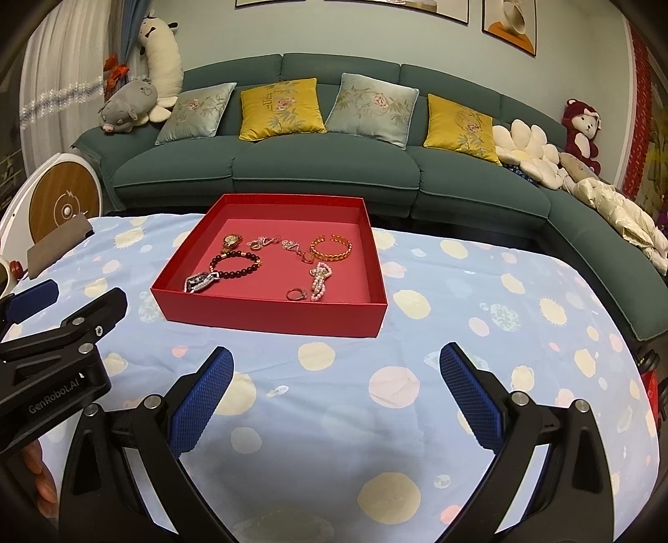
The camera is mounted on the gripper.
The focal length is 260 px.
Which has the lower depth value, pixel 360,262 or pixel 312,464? pixel 312,464
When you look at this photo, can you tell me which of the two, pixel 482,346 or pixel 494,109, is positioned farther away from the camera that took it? pixel 494,109
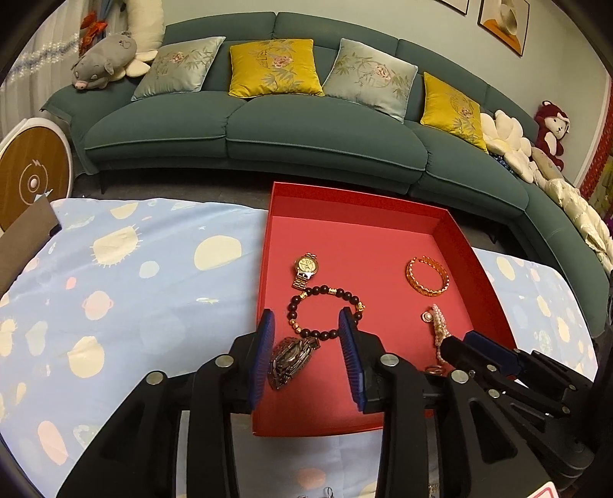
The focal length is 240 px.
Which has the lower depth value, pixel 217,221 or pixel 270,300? pixel 270,300
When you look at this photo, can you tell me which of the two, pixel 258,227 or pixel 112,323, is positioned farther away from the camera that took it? pixel 258,227
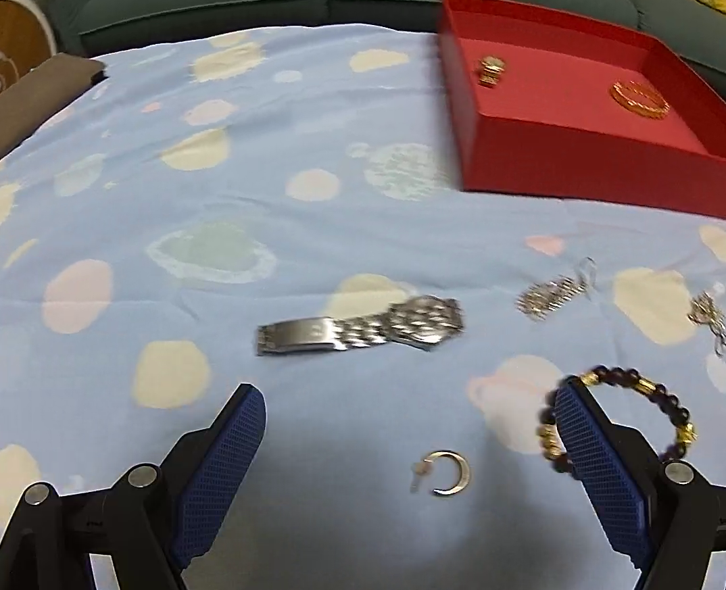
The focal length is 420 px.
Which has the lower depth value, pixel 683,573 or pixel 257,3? pixel 683,573
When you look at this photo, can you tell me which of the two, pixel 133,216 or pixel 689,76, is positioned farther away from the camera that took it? pixel 689,76
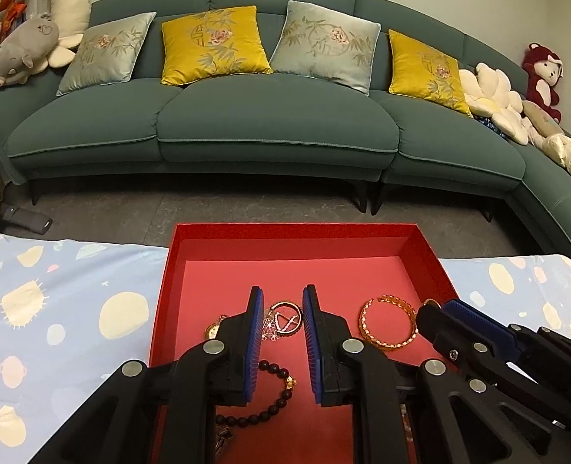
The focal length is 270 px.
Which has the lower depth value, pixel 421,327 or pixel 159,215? pixel 421,327
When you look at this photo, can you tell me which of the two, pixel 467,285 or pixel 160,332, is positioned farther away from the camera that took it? pixel 467,285
